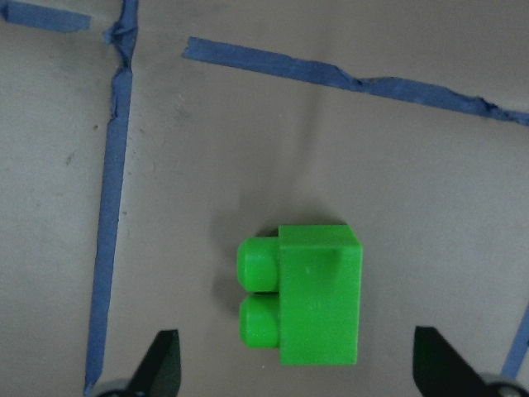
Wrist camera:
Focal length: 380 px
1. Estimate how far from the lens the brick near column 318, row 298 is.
roughly 7.0 in
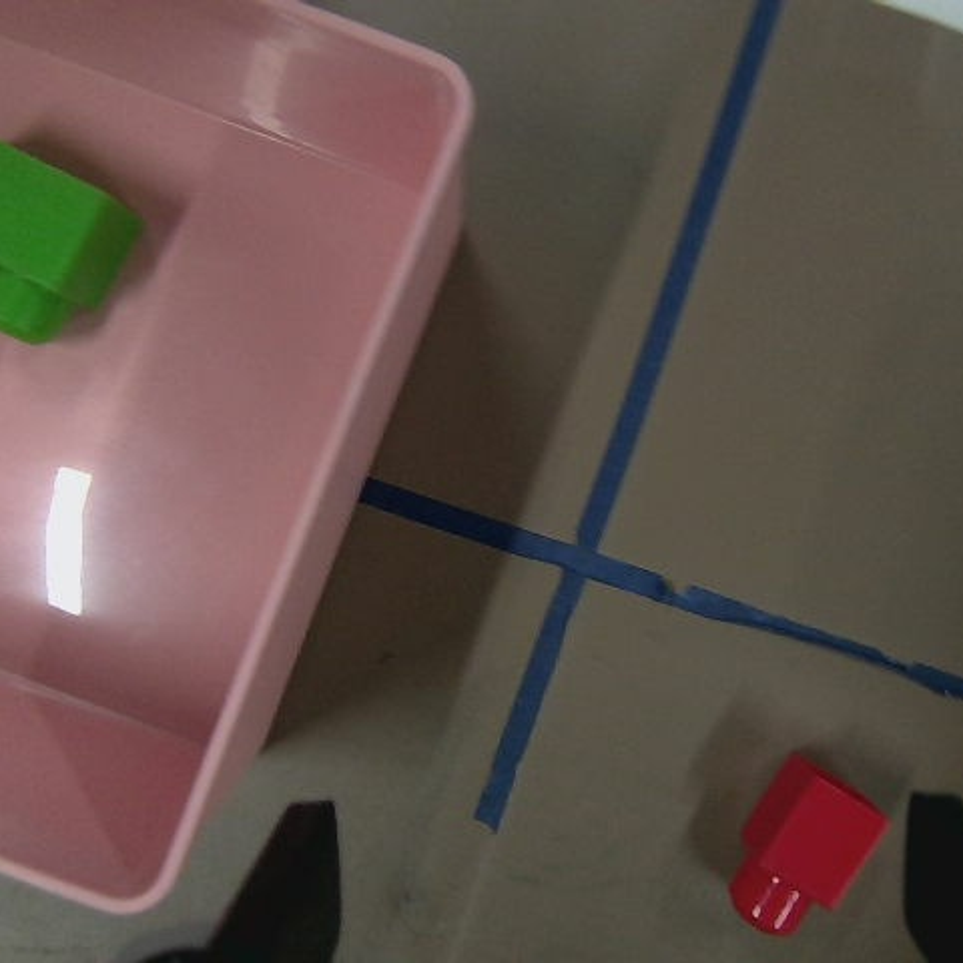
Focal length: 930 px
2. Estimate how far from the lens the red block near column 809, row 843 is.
roughly 12.5 in
